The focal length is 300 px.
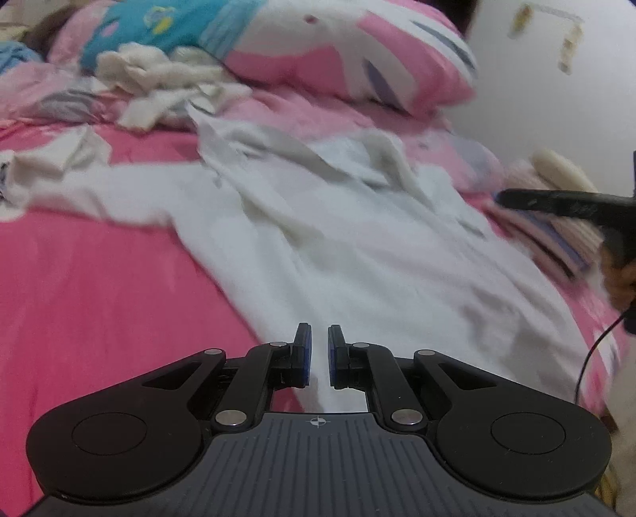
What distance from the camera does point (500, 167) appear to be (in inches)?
29.95

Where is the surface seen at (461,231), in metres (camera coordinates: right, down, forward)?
(0.230, -0.045, 0.441)

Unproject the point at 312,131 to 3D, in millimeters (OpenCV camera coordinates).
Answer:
(-13, -228, 495)

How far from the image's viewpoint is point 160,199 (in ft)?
0.90

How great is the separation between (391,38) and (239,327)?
0.64 m

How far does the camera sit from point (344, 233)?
34.0cm

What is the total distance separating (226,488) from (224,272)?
0.20 m

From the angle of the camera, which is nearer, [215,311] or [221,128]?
[215,311]

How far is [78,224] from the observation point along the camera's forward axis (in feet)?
0.71

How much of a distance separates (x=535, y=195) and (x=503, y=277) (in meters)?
0.20

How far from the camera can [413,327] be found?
249mm

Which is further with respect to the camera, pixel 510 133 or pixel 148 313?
pixel 510 133

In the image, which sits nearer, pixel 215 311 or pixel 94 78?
pixel 215 311

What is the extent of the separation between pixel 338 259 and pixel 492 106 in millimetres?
1827

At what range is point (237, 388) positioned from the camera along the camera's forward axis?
7.2 cm

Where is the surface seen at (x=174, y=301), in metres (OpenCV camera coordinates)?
(-0.105, 0.030, 0.196)

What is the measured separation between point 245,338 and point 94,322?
0.11m

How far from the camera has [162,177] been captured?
0.31m

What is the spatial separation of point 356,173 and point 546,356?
0.40 metres

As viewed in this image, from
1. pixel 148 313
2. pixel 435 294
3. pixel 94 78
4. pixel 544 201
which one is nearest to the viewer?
pixel 148 313

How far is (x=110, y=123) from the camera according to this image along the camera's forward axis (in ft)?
1.33

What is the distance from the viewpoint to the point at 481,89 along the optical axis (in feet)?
4.88

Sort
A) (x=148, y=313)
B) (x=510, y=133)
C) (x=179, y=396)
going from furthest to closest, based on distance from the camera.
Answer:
(x=510, y=133)
(x=148, y=313)
(x=179, y=396)
